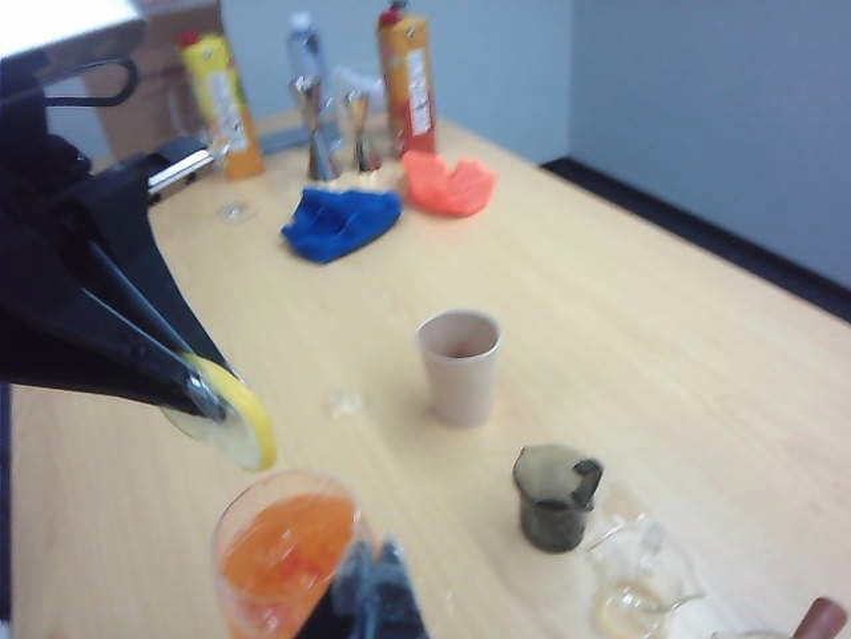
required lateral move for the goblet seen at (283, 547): left
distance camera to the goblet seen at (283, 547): 27.9 cm
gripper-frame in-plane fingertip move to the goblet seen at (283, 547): left by 6.2 cm, down by 15.4 cm
